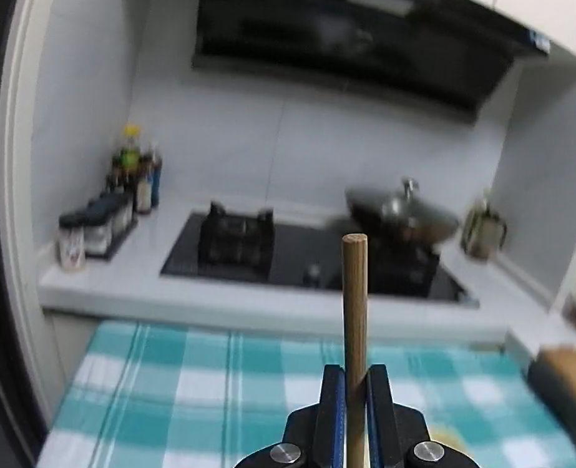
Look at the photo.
In the actual world, the spot at column 448, row 103 is how far from the spot at column 462, row 375? About 32.2 inches, straight-line.
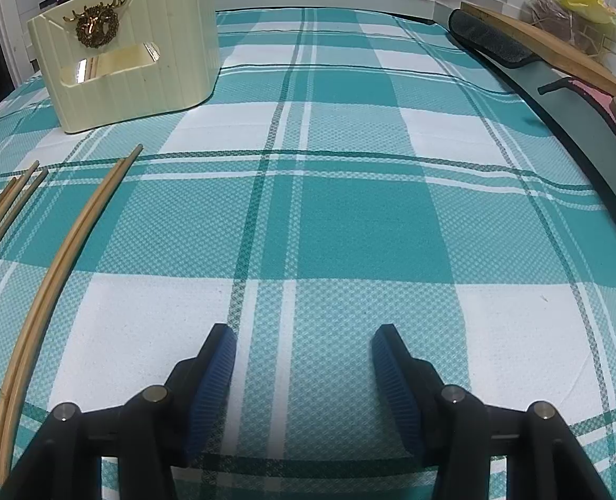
In the actual world, the spot at column 192, row 294 is how far from the spot at column 379, row 374? About 3.4 inches, straight-line.
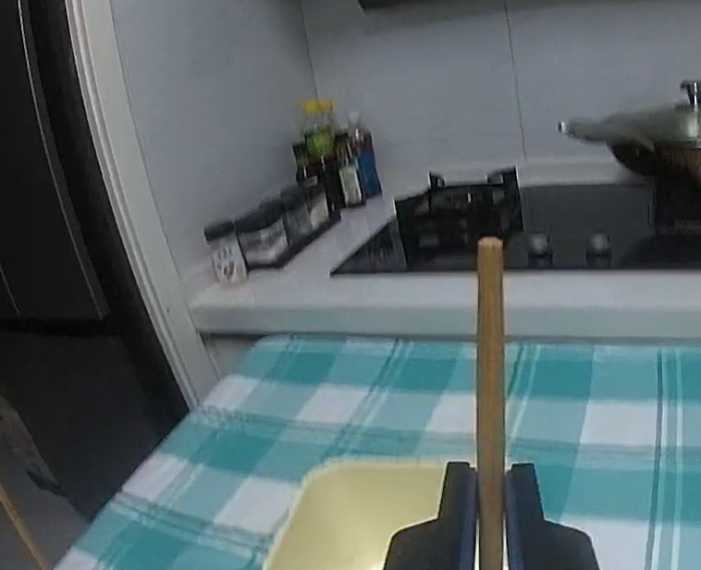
In the actual world, the spot at column 526, row 172 is how far from the spot at column 370, row 521? About 37.9 inches, straight-line.
